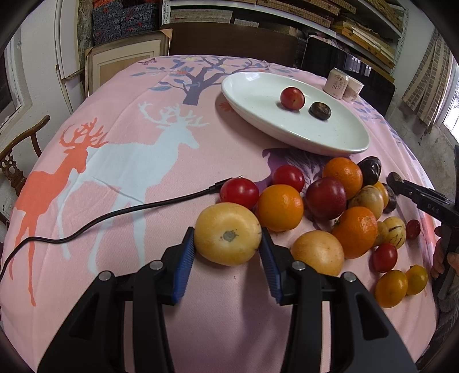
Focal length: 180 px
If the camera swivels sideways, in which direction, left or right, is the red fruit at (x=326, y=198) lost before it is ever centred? left
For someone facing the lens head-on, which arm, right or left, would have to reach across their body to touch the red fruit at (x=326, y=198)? right
